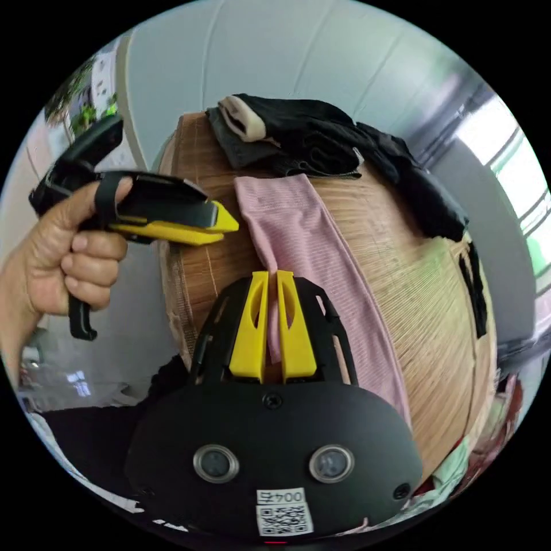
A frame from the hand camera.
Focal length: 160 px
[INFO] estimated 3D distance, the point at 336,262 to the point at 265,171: 8 inches
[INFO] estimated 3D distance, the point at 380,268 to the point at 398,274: 2 inches
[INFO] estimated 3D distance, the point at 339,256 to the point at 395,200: 14 inches
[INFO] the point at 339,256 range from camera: 7 inches
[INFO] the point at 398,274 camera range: 9 inches
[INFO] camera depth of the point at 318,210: 8 inches
